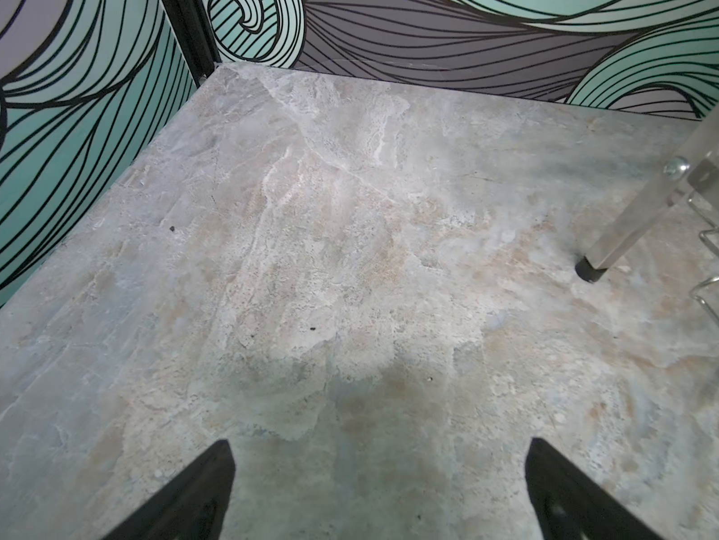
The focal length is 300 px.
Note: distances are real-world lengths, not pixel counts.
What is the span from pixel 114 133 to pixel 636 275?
0.461 meters

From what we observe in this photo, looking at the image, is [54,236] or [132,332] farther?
[54,236]

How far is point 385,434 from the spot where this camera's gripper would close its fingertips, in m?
0.061

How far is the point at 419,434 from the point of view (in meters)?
0.148

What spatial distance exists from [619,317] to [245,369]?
22.9cm

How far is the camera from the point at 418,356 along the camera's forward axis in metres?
0.170

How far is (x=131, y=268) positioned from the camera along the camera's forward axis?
208 mm

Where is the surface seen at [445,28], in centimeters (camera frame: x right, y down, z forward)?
(9.6, -24.8, 33.4)

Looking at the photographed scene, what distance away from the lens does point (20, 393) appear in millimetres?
166

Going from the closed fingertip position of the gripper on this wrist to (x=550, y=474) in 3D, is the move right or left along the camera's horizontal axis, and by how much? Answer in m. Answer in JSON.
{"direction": "right", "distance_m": 0.045}

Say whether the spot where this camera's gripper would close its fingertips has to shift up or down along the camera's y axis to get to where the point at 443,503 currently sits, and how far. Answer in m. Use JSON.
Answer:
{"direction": "down", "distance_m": 0.045}

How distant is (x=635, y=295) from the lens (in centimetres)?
19.0

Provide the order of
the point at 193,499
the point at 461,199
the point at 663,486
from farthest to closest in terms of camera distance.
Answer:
the point at 461,199
the point at 663,486
the point at 193,499

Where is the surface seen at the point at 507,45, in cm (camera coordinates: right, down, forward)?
(16.6, -23.4, 33.3)

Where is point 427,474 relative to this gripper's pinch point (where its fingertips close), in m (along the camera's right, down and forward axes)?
(0.026, 0.037, 0.045)

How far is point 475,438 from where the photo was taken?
0.146m

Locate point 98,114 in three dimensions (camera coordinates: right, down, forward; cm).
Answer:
(-23.5, -13.1, 29.5)

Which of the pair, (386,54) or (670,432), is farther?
(386,54)

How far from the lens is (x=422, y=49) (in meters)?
0.352

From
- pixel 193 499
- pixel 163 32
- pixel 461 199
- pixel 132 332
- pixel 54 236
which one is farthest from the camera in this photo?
pixel 163 32

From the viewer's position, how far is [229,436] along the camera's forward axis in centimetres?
15.1

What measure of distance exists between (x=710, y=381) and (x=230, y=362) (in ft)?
0.891

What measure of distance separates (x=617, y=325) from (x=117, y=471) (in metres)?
0.279

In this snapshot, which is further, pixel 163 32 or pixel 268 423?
pixel 163 32

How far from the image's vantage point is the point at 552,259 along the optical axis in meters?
0.207

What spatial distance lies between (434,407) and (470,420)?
1.9 cm

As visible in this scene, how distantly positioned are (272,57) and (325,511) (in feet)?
1.462
